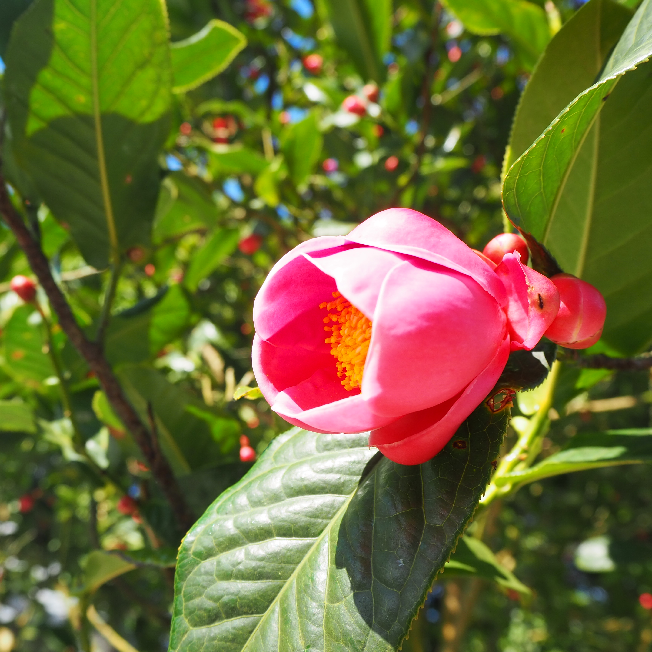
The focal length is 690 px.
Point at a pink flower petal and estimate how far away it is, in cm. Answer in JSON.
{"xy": [428, 337], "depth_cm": 11.1}
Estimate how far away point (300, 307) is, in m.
0.144
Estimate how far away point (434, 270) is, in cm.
11.8
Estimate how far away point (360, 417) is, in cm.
11.4
